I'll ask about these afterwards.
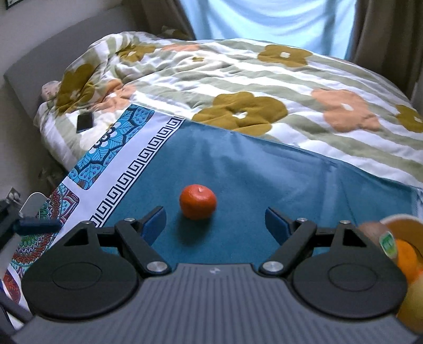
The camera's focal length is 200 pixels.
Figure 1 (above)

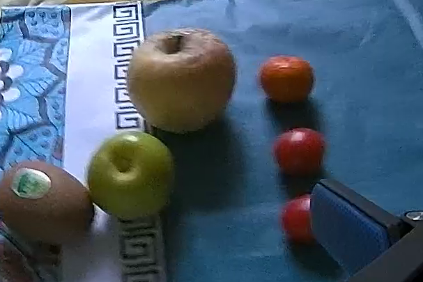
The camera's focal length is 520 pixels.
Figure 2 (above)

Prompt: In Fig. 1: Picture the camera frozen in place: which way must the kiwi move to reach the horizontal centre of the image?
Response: left

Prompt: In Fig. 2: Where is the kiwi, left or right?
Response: left

